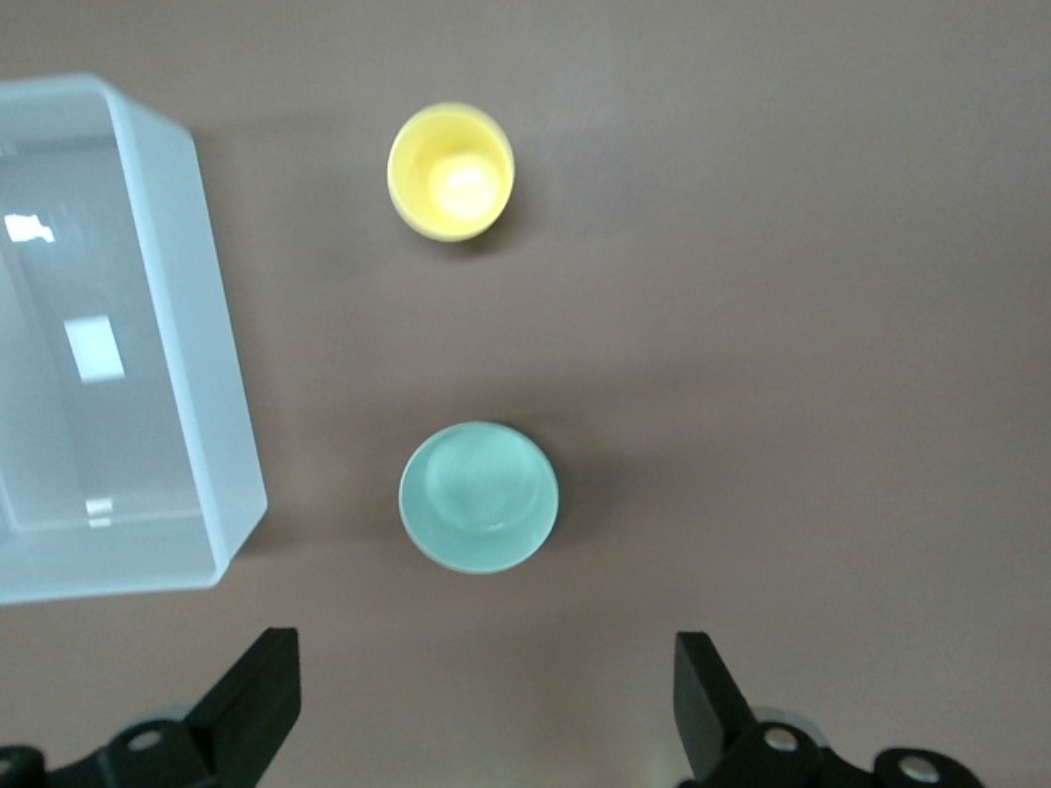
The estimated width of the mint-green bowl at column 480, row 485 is 123 millimeters.
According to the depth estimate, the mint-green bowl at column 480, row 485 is 523 millimeters from the camera.
